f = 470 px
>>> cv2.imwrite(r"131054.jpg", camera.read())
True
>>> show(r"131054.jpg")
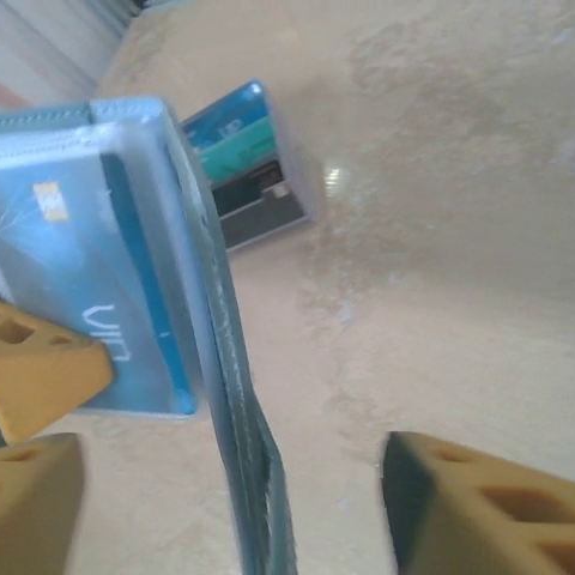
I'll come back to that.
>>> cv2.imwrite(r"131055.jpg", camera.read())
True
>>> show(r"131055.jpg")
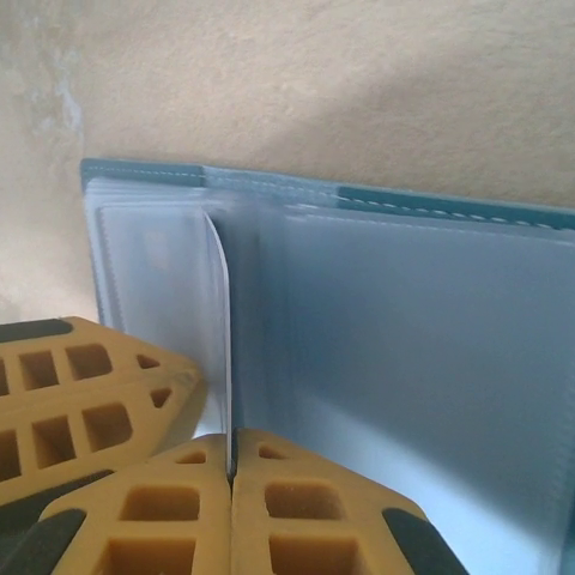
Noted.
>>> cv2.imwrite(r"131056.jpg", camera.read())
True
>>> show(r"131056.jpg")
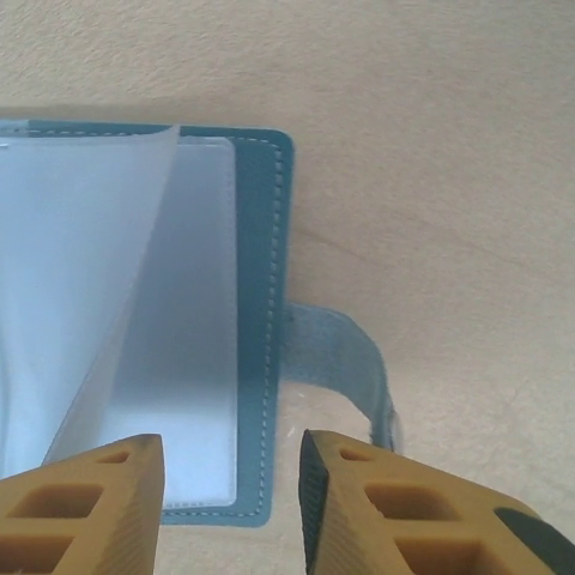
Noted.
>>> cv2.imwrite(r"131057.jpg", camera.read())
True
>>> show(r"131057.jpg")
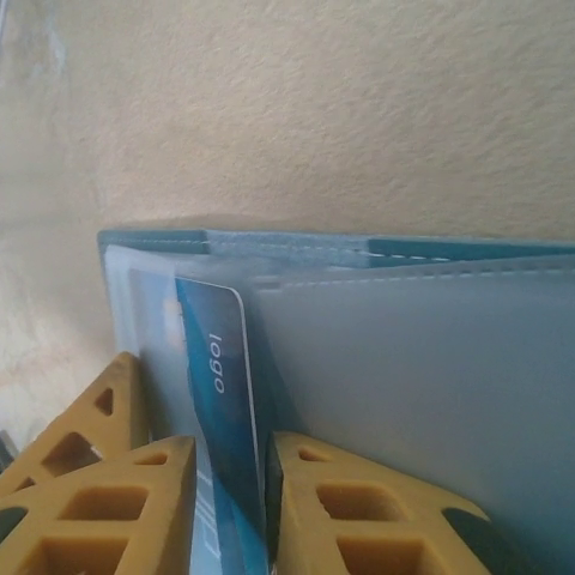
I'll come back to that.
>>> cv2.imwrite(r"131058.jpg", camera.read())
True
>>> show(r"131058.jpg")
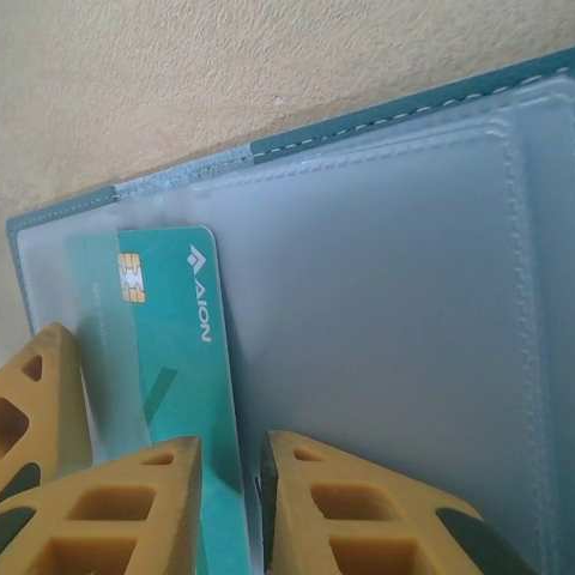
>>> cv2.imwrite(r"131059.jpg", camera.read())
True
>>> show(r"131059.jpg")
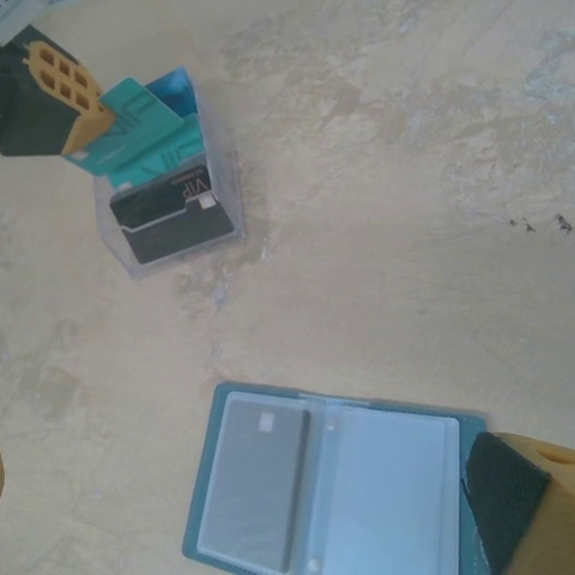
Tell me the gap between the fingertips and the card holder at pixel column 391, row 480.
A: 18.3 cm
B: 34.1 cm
A: 18.3 cm
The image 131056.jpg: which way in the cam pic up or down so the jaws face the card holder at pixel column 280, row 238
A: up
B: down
A: up
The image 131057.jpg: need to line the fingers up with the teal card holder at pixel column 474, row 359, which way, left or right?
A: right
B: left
A: right
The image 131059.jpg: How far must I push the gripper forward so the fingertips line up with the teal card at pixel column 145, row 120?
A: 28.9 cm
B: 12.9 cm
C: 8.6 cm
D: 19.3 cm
A: 28.9 cm
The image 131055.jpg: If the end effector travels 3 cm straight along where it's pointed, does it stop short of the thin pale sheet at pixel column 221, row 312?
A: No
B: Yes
B: Yes
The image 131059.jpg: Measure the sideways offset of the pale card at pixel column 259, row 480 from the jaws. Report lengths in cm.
right: 1.4 cm
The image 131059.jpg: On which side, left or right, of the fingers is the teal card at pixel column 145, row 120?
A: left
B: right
A: left
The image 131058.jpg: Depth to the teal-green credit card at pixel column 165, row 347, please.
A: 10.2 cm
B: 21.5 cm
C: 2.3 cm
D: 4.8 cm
A: 10.2 cm
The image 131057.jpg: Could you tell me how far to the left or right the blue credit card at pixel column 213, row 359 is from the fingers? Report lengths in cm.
left: 0.5 cm
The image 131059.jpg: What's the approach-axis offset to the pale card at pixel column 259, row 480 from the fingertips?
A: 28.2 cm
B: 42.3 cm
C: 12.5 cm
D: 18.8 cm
C: 12.5 cm
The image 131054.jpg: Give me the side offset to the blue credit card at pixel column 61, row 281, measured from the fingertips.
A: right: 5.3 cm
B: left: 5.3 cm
B: left: 5.3 cm
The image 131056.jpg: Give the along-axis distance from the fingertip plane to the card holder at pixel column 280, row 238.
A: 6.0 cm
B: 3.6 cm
B: 3.6 cm
